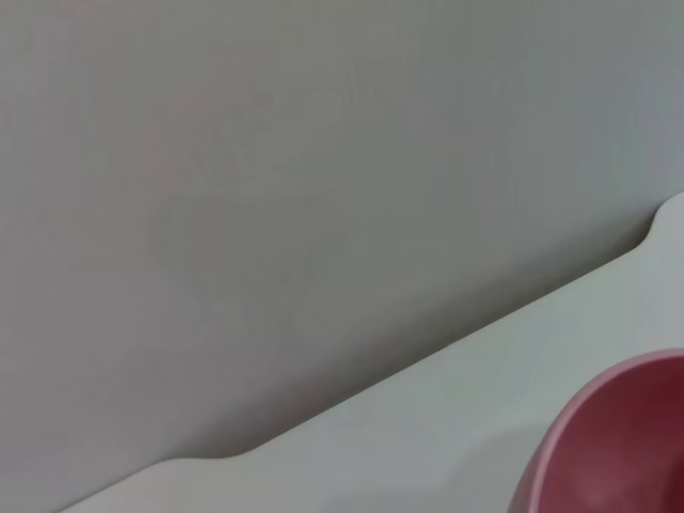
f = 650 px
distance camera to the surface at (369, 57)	0.298 meters.
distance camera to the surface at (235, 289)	0.348 meters.
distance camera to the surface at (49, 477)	0.370 meters.
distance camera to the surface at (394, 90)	0.317 meters.
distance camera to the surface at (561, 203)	0.438 meters.
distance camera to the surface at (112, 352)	0.336 meters.
